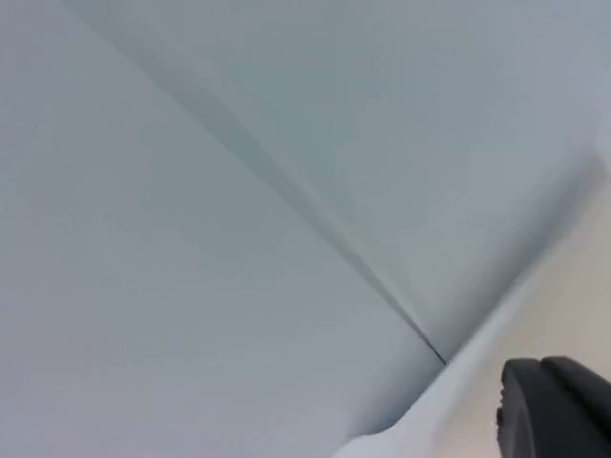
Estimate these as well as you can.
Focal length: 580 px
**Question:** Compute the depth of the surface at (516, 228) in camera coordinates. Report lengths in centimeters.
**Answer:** 63.7 centimeters

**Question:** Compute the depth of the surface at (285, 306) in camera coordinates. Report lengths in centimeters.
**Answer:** 50.5 centimeters

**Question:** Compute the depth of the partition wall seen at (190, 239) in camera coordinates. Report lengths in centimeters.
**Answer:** 43.1 centimeters

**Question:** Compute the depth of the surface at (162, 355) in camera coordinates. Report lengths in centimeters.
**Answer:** 46.0 centimeters

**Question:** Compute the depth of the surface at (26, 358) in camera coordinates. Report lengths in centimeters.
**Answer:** 40.2 centimeters

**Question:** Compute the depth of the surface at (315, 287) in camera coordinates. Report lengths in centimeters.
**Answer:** 51.4 centimeters

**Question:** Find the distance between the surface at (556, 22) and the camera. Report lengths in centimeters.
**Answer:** 55.5 centimeters

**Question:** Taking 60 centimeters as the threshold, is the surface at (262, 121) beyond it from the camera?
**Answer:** Nope

